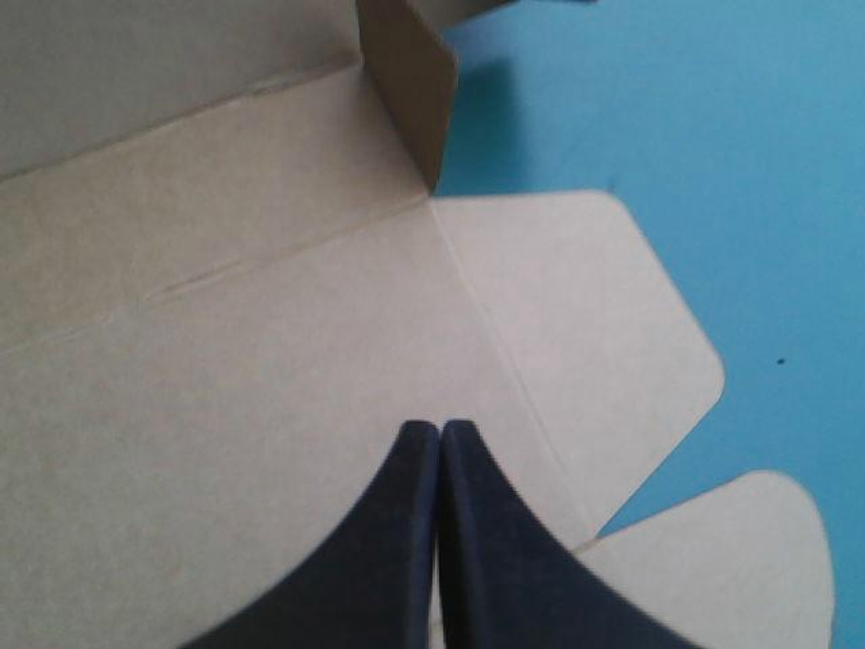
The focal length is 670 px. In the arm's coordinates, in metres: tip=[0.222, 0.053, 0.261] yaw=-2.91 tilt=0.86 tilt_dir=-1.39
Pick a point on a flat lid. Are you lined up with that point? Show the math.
Flat lid: at (229, 353)
Going straight down, the gripper lands at: (401, 576)
Offset right in the image ≈ -0.087 m
Offset up in the image ≈ 0.097 m
Image right, in the arm's axes = (cos(yaw), sin(yaw)) = (cos(-2.91), sin(-2.91)) = (-0.973, -0.230)
Image up, in the arm's axes = (-sin(yaw), cos(yaw)) = (0.230, -0.973)
Move = offset right × image right + offset up × image up = -0.087 × (-0.973, -0.230) + 0.097 × (0.230, -0.973) = (0.107, -0.074) m
Target = tip + move = (0.222, 0.053) + (0.107, -0.074) = (0.329, -0.021) m
Length of the move = √(0.107² + (-0.074)²) = 0.130 m
Lined up (within 0.02 m)? 0.130 ≥ 0.02, so no
